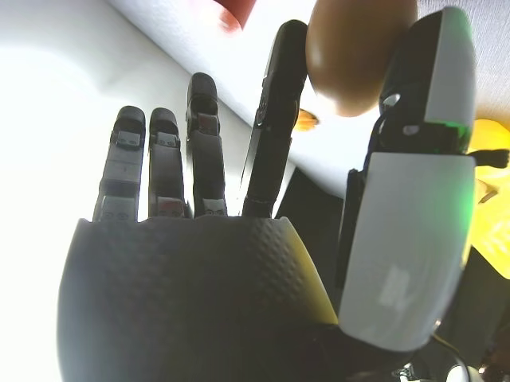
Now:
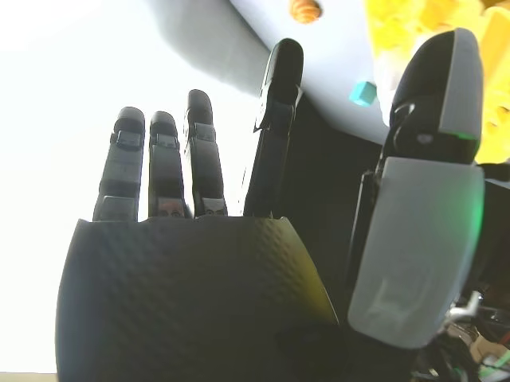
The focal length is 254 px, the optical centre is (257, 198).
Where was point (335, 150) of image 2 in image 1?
[331, 220]
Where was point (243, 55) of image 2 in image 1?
[233, 142]
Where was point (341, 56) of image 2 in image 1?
[340, 153]
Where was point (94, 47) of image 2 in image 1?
[61, 153]
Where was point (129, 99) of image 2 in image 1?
hidden
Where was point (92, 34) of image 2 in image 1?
[60, 140]
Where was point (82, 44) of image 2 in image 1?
[47, 151]
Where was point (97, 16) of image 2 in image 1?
[66, 121]
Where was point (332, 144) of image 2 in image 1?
[328, 213]
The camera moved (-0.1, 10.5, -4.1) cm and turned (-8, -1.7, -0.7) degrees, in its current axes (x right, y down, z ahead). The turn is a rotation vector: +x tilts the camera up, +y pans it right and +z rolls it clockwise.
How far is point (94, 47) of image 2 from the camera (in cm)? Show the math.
In image 1: (61, 153)
Lens distortion: too large to triangulate
Depth ≈ 31.5 cm
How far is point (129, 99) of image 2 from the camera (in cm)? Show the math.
In image 1: hidden, so can't triangulate
Depth ≈ 36.8 cm
